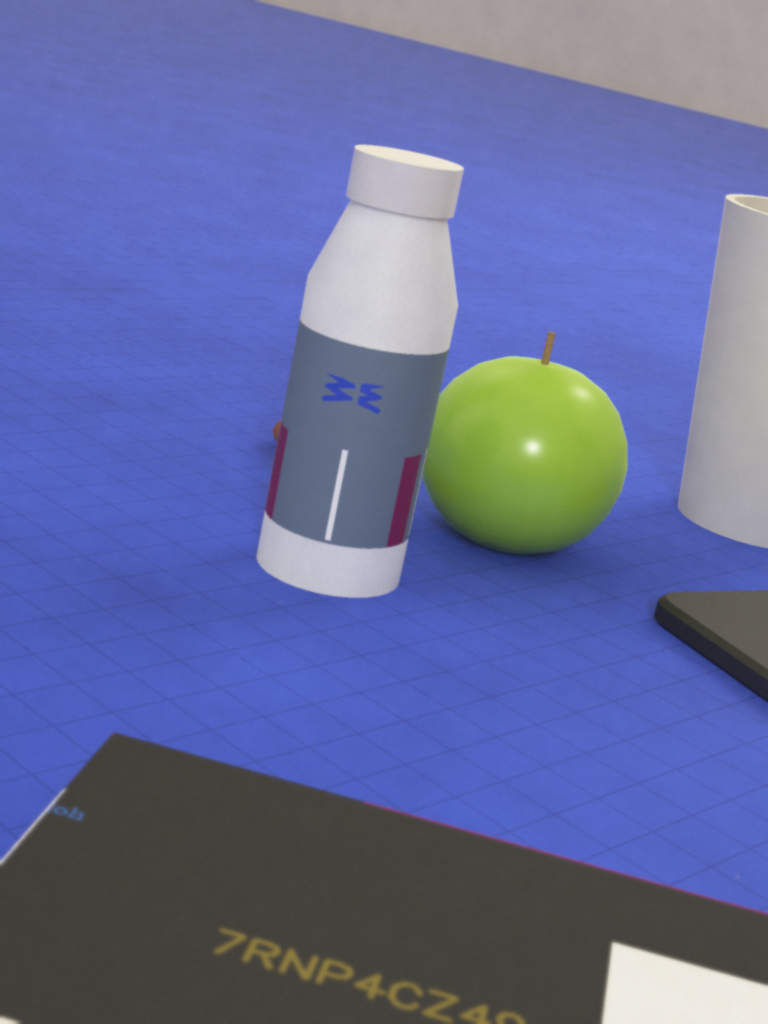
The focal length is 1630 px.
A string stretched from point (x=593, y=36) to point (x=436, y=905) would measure 3.4 metres.
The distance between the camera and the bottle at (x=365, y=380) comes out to 0.4 metres.
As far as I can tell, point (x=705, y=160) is 2.2 metres from the camera.
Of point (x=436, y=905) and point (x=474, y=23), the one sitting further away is point (x=474, y=23).
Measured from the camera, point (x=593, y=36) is 3.5 metres away.
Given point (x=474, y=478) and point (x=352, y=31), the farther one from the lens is point (x=352, y=31).
